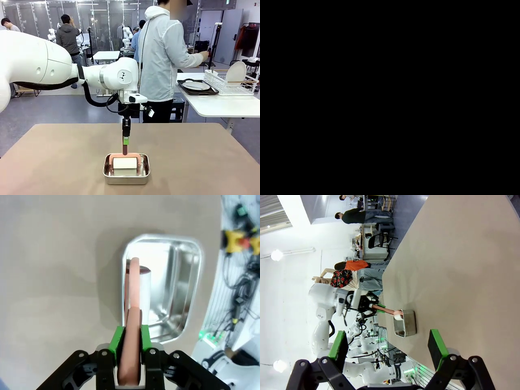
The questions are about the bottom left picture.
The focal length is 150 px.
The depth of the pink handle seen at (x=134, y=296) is 18.2cm.
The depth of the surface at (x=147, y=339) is 12.8cm.
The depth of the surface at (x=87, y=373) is 10.7cm.
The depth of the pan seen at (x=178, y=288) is 27.0cm.
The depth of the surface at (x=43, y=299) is 21.8cm.
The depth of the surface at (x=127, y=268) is 20.5cm.
